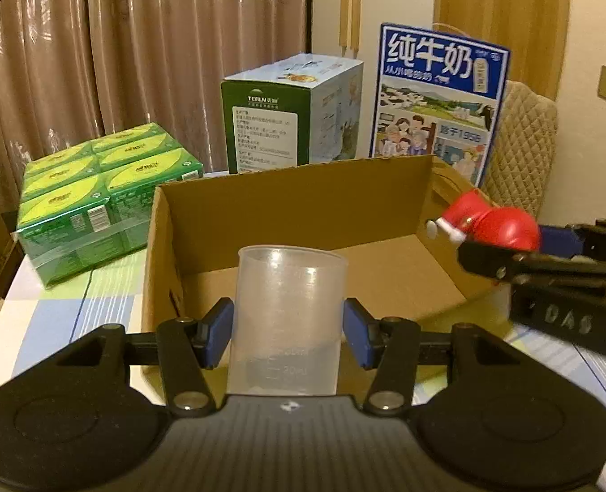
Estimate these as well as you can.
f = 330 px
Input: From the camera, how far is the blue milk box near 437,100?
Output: I'd estimate 500 mm.
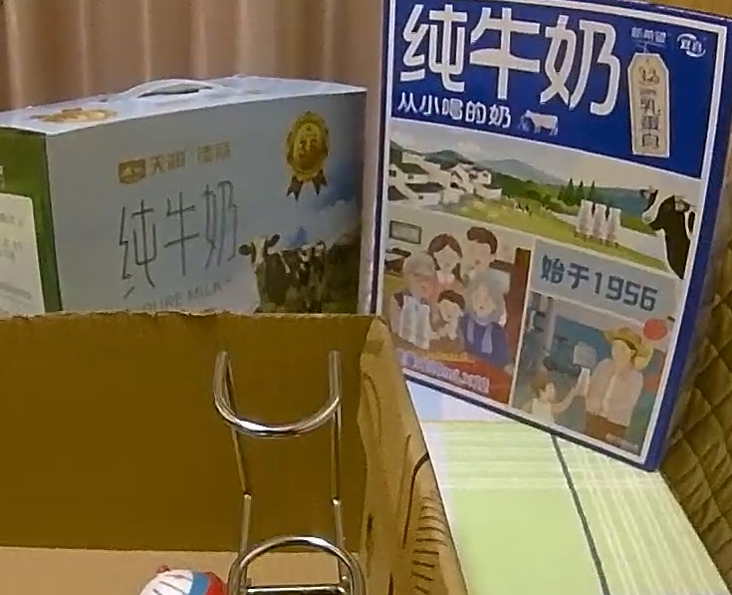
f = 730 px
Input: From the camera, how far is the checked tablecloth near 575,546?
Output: I'd estimate 377 mm.
